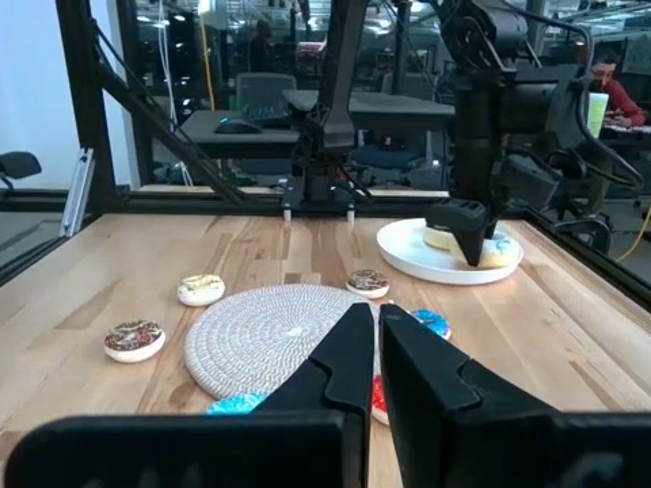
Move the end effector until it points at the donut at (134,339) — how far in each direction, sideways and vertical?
left by 18.8 cm and down by 15.4 cm
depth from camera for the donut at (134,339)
38.1 cm
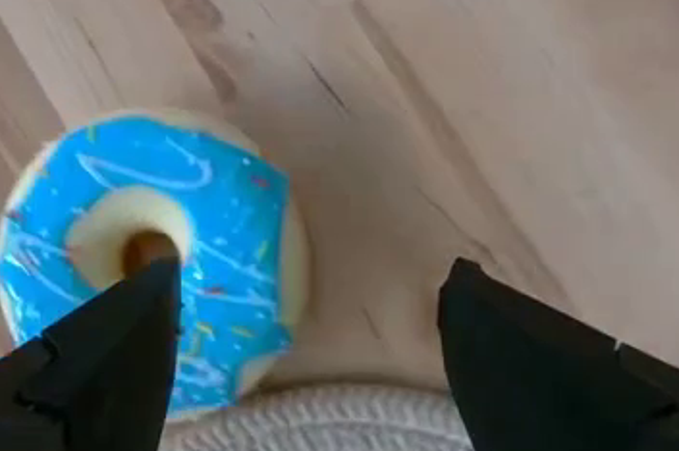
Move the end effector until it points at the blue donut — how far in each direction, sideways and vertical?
left by 4.3 cm and up by 1.1 cm
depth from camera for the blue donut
15.2 cm
